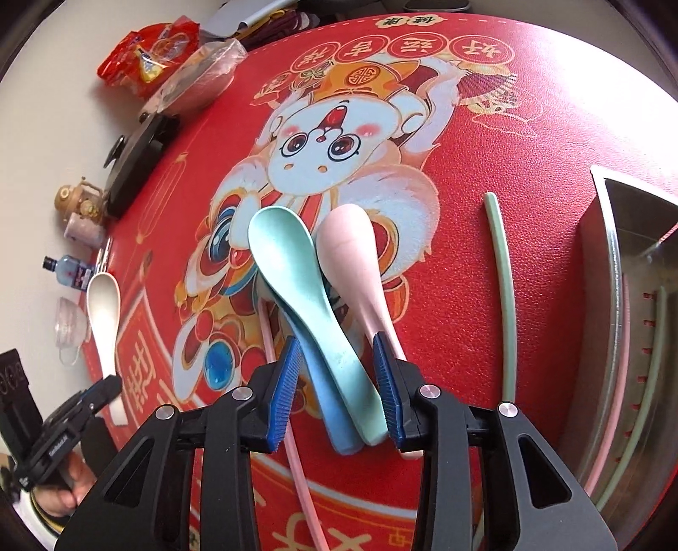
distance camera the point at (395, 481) 11 cm.
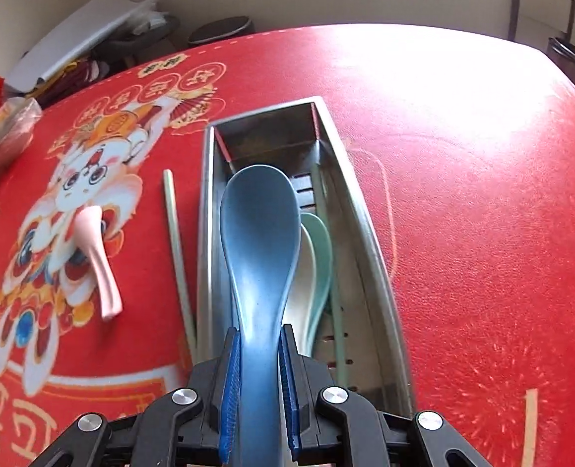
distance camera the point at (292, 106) 23 cm.
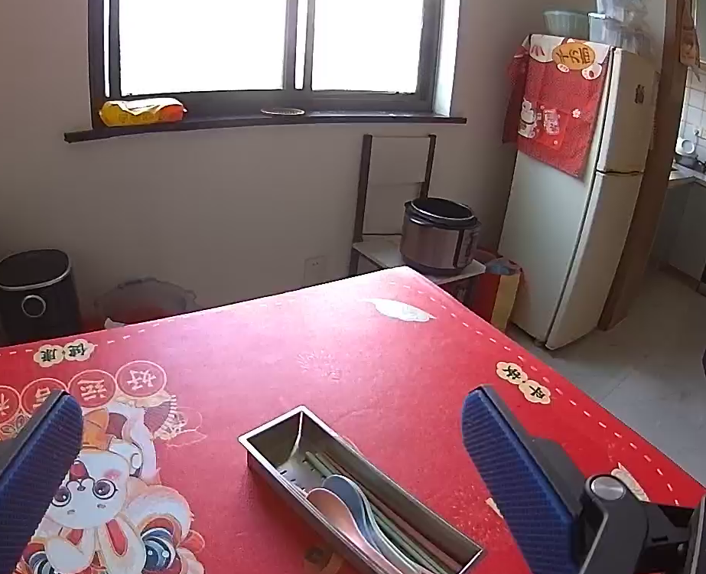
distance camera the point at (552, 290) 200 cm.
